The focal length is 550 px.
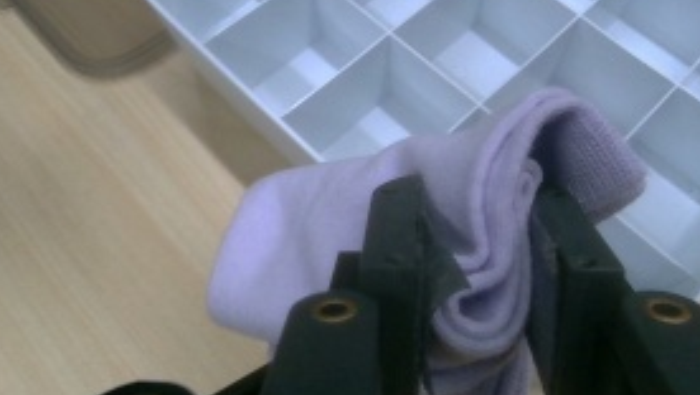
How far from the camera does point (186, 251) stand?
0.304 m

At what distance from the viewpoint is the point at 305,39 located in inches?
13.23

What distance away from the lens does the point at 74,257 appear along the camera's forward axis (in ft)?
1.015

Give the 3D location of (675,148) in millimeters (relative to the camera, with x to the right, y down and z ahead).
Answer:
(177, -27, 279)

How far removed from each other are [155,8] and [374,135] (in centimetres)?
12.7

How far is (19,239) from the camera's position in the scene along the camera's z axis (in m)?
0.316

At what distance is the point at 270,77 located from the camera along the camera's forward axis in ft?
1.112

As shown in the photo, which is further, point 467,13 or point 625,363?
point 467,13

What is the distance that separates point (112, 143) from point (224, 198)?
0.077 metres

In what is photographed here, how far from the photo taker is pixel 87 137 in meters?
0.337

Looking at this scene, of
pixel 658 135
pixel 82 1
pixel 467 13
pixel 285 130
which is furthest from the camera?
pixel 82 1

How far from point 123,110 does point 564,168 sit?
0.304 metres

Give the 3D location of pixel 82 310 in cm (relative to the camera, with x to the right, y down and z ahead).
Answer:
(-13.4, 5.7, 29.8)

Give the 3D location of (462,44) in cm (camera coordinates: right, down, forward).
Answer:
(7.1, -9.6, 33.6)

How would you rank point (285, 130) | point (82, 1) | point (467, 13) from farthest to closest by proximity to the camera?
point (82, 1), point (467, 13), point (285, 130)

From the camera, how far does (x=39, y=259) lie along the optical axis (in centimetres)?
31.0

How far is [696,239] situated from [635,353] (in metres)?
0.255

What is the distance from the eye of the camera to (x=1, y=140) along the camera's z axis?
13.44 inches

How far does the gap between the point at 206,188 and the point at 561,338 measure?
269mm

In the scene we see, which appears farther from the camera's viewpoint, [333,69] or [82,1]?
[82,1]

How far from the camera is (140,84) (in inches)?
13.69

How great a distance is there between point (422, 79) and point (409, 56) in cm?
1.4

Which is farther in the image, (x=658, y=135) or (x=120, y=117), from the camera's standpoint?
(x=120, y=117)
